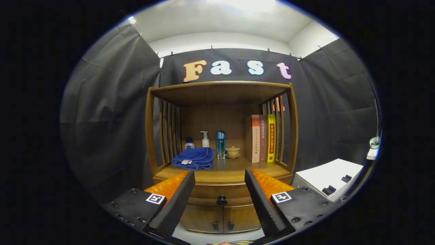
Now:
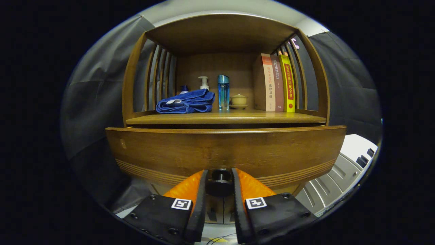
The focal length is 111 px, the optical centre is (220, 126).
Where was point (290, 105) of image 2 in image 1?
[270, 157]
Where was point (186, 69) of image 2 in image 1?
[189, 120]
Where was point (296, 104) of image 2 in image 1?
[275, 155]
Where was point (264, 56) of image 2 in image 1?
[254, 117]
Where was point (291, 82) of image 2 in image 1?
[273, 139]
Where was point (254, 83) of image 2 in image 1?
[245, 133]
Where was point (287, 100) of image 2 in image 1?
[268, 154]
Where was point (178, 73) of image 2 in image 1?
[182, 123]
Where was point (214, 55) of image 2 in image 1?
[213, 108]
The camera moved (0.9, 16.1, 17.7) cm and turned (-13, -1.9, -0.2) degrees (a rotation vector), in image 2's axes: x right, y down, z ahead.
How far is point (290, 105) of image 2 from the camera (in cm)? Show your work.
Match in image 1: (270, 157)
Lens distortion: too large to triangulate
Depth ≈ 36.9 cm
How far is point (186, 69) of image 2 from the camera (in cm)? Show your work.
Match in image 1: (189, 120)
Lens distortion: too large to triangulate
Depth ≈ 53.8 cm
